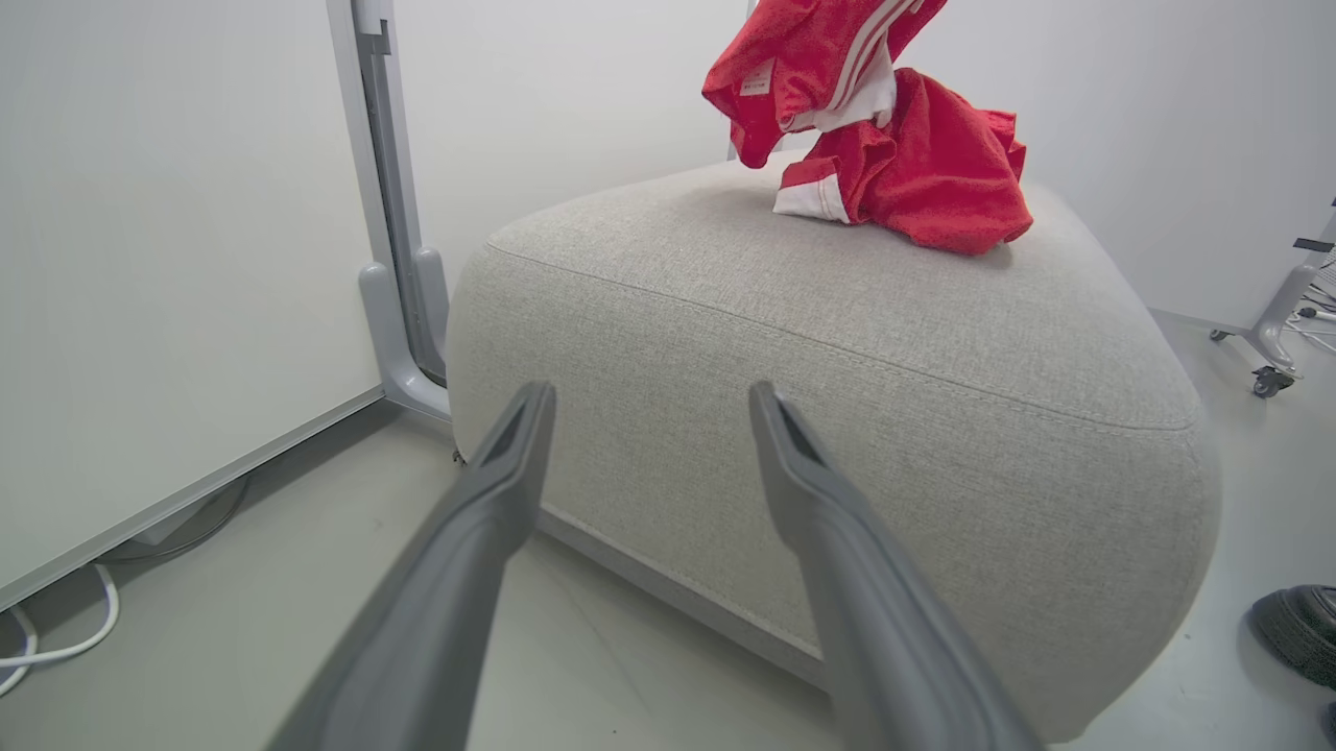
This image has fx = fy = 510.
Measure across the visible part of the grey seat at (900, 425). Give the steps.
True size ≈ 51.7 cm
Endpoints: (451, 307), (1221, 510)
Apparent size = √((1221 - 451)² + (510 - 307)²) = 796 px
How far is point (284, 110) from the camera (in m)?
0.480
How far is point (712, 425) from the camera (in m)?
0.323
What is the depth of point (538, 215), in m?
0.447
